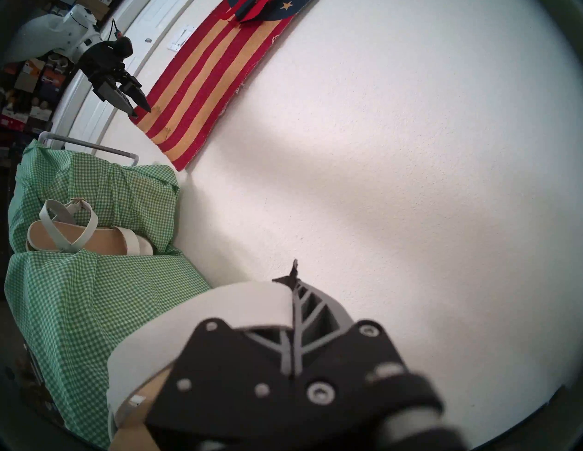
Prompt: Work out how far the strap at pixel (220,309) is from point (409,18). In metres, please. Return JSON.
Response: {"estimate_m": 0.636}

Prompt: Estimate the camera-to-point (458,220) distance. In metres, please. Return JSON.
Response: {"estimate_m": 0.345}

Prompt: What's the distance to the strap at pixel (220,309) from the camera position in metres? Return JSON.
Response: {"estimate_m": 0.097}

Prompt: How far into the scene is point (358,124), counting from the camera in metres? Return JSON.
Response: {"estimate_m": 0.421}

